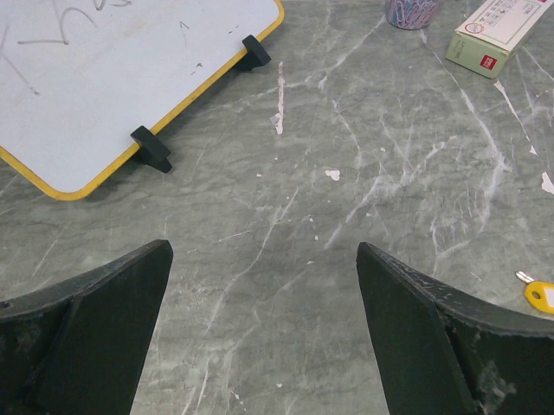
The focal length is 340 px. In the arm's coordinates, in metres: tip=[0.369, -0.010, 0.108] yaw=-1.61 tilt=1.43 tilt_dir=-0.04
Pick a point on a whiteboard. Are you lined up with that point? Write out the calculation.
Whiteboard: pixel (93, 69)
Going straight down, the gripper lands at: (281, 313)
Error right in the image: about -0.150 m
Error up in the image: about 0.173 m
Image right, in the arm's axes = (cos(yaw), sin(yaw)) = (cos(-1.61), sin(-1.61)) = (-0.039, -0.999)
Image up, in the arm's axes = (-sin(yaw), cos(yaw)) = (0.999, -0.039)
Move = error right * image right + error up * image up = -0.150 * (-0.039, -0.999) + 0.173 * (0.999, -0.039) = (0.179, 0.143) m
Target = tip + move = (0.369, -0.010) + (0.179, 0.143) = (0.548, 0.133) m
Distance to move = sqrt(0.179^2 + 0.143^2) = 0.229 m
Lined up (within 0.02 m)? 0.229 >= 0.02, so no
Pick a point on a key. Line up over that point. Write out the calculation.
Key: pixel (539, 293)
Going straight down, the gripper lands at: (281, 313)
Error right in the image: about 0.178 m
Error up in the image: about 0.013 m
Image right, in the arm's axes = (cos(yaw), sin(yaw)) = (cos(-1.61), sin(-1.61)) = (-0.039, -0.999)
Image up, in the arm's axes = (-sin(yaw), cos(yaw)) = (0.999, -0.039)
Move = error right * image right + error up * image up = 0.178 * (-0.039, -0.999) + 0.013 * (0.999, -0.039) = (0.006, -0.178) m
Target = tip + move = (0.369, -0.010) + (0.006, -0.178) = (0.375, -0.188) m
Distance to move = sqrt(0.006^2 + (-0.178)^2) = 0.178 m
Already lined up (within 0.02 m)? 0.178 >= 0.02, so no
